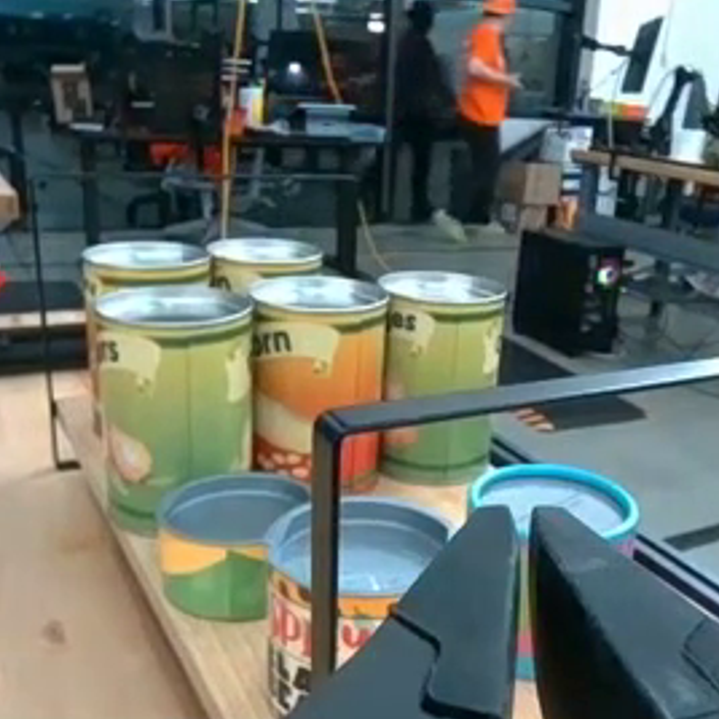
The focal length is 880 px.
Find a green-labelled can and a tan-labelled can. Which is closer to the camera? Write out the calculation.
Green-labelled can: at (221, 516), depth ≈ 34.2 cm
Tan-labelled can: at (250, 258), depth ≈ 48.8 cm
Comparison: 34.2 < 48.8
Closer to the camera: green-labelled can
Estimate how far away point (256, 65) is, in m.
4.685
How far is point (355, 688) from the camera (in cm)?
6.4
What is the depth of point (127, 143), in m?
4.413
